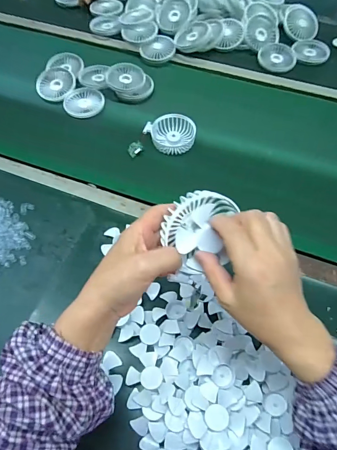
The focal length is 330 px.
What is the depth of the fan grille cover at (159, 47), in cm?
83.9
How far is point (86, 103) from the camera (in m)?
0.769
